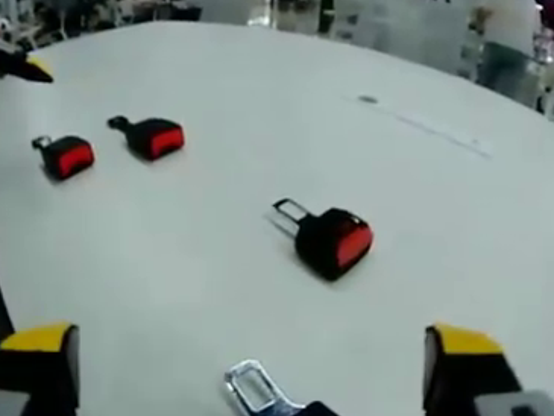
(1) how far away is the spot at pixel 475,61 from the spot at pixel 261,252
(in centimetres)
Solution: Estimated: 250.2 cm.
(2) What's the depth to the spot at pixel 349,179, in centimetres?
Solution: That's 35.3 cm.
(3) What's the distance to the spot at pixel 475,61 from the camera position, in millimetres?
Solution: I'd estimate 1886 mm.
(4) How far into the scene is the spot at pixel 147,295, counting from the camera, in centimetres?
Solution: The camera is 21.0 cm from the spot at pixel 147,295.
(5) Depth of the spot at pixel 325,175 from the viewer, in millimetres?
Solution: Depth: 355 mm.
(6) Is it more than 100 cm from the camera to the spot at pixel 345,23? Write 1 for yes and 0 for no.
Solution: 1
